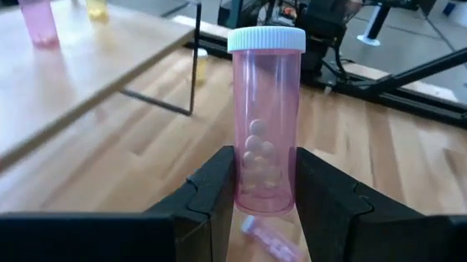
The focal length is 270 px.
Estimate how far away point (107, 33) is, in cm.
30.9
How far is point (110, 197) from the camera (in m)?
0.31
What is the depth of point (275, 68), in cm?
8.9
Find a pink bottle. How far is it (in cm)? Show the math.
Pixel: (265, 119)
Opposite edges: (266, 27), (266, 215)
Apparent size = 215 − 27 = 188 px
True size ≈ 6.4 cm
Distance from the camera = focal length × true size ÷ apparent size = 270 × 6.4 ÷ 188 = 9.2 cm
